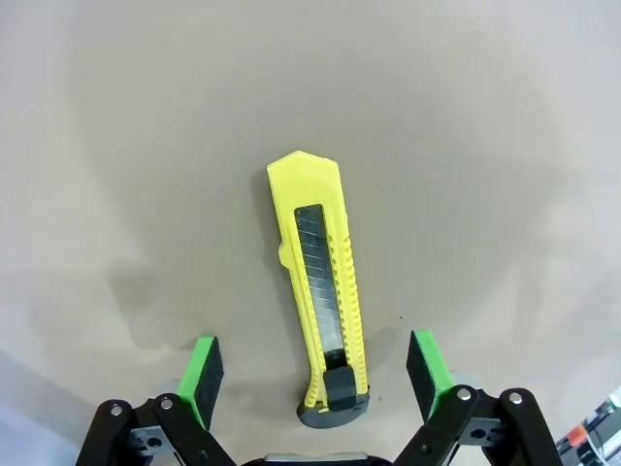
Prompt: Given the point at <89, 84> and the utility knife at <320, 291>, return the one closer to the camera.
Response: point at <89, 84>

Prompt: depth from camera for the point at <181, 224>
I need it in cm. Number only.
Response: 12.1

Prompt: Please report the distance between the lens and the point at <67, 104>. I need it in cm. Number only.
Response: 9.4

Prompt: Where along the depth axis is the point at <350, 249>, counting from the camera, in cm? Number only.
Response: 12.9

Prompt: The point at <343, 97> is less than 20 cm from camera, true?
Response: yep

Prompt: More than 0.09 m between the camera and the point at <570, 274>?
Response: yep

